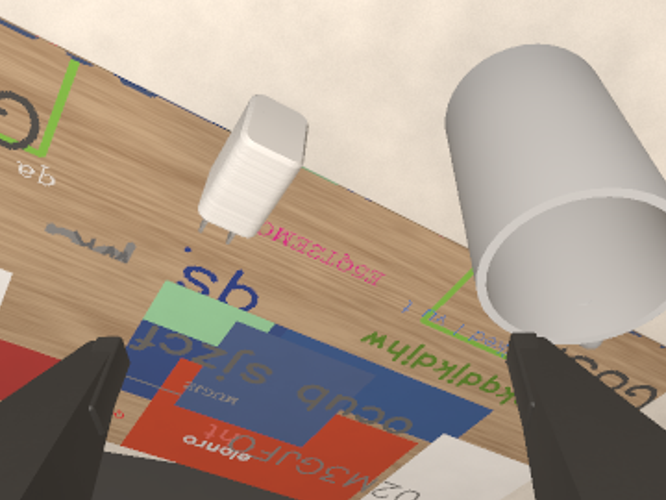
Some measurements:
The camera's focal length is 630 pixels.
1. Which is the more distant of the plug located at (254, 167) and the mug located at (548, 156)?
plug
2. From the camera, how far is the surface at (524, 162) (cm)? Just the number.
19
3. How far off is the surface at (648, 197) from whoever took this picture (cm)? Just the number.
17
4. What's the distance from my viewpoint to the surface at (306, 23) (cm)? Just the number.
23
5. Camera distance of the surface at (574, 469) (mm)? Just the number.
101
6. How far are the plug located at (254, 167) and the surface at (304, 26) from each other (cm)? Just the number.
6
